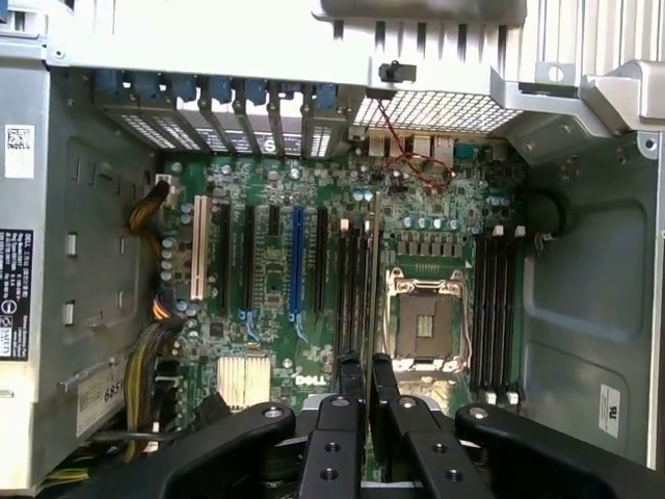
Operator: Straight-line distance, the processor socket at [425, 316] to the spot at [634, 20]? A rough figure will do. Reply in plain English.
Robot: distance from the processor socket at [425, 316] to the spot at [634, 20] is roughly 362 mm
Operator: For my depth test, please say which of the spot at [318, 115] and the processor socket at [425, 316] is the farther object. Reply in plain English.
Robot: Of the spot at [318, 115] and the processor socket at [425, 316], the one farther from the camera is the processor socket at [425, 316].
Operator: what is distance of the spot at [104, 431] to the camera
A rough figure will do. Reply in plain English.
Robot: The range from the camera to the spot at [104, 431] is 267 mm.
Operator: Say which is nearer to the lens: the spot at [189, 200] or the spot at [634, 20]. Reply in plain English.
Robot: Of the spot at [189, 200] and the spot at [634, 20], the lower depth value goes to the spot at [189, 200].
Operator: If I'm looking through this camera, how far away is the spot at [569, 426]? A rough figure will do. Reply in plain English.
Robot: The spot at [569, 426] appears at a camera distance of 302 mm.
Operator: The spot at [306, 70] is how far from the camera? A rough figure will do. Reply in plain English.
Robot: Relative to the camera, the spot at [306, 70] sits at a depth of 205 mm.
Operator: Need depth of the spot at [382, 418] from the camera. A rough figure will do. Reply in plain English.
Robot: The camera is separated from the spot at [382, 418] by 117 mm.
